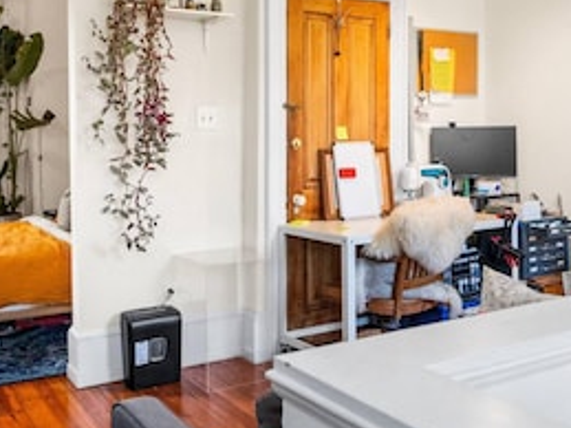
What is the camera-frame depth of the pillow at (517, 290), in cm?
240.8
